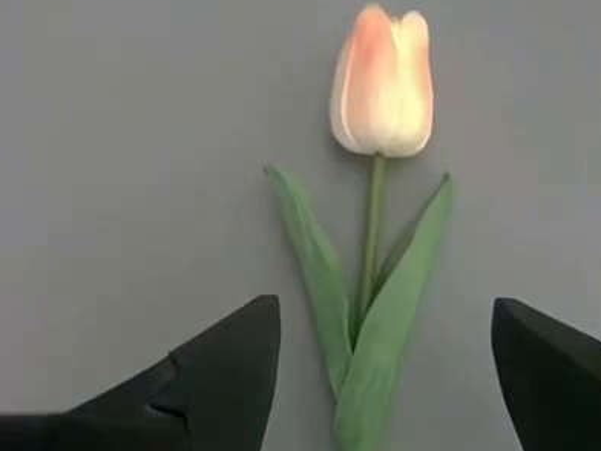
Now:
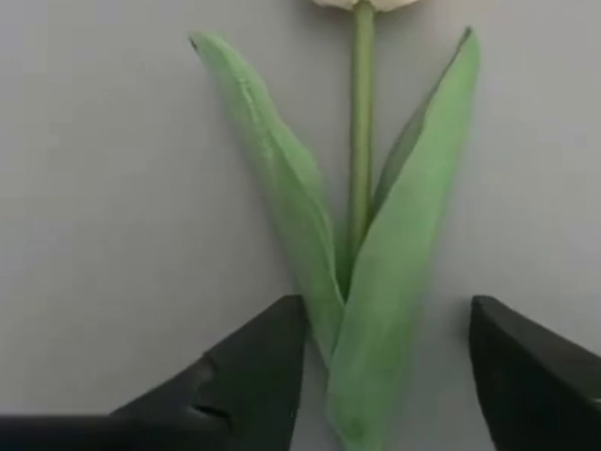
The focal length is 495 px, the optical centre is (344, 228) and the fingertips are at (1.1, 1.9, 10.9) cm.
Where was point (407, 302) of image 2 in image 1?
[396, 352]
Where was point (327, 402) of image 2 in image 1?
[334, 422]
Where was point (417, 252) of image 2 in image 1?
[405, 319]
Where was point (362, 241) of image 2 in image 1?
[367, 311]
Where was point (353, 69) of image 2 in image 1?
[369, 194]
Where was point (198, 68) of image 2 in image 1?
[259, 184]
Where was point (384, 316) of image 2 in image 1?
[380, 363]
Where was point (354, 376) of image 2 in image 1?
[356, 405]
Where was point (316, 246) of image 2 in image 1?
[335, 313]
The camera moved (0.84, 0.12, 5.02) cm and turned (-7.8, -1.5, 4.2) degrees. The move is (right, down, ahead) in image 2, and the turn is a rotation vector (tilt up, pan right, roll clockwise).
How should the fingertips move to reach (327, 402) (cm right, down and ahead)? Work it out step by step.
In image 1: (334, 422)
Lens distortion: small
With the camera's turn undone = (334, 422) rotated by (7.8, 1.5, -4.2) degrees = (358, 348)
Disparity in y = 348 - 402 = -54 px
Pixels from centre = 348 - 228 = 120 px
Depth = (focal length · move down - pixels from centre · move ahead) / disparity = (495 · 0.12 - 120 · 5.02) / (-54) = (59.4 - 602.4) / (-54) = -543 / (-54) = 10.1 cm
Right of the camera = (x - centre x) · depth / focal length = (327 - 344) · 10.1 / 495 = -0.3 cm
Down from the camera = (y - centre y) · depth / focal length = (402 - 228) · 10.1 / 495 = 3.6 cm
From the fingertips = (right, down, depth) - fingertips = (-0.3, 3.6, 10.1) - (1.1, 1.9, 10.9) = (-1.4, 1.7, -0.8) cm
If I closed now, would that point be between the fingertips? maybe
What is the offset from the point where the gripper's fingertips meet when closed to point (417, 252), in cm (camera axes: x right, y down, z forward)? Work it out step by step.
In image 1: (405, 319)
Lens distortion: small
With the camera's turn undone = (405, 319) rotated by (7.8, 1.5, -4.2) degrees = (421, 246)
Disparity in y = 246 - 252 = -6 px, too small to triangulate
Estimated depth ≈ 9.9 cm
Right of the camera = (x - centre x) · depth / focal length = (417 - 344) · 9.9 / 495 = 1.5 cm
Down from the camera = (y - centre y) · depth / focal length = (252 - 228) · 9.9 / 495 = 0.5 cm
From the fingertips = (right, down, depth) - fingertips = (1.5, 0.5, 9.9) - (1.1, 1.9, 10.9) = (0.4, -1.4, -1.0) cm
If I closed now, would that point be between the fingertips? maybe
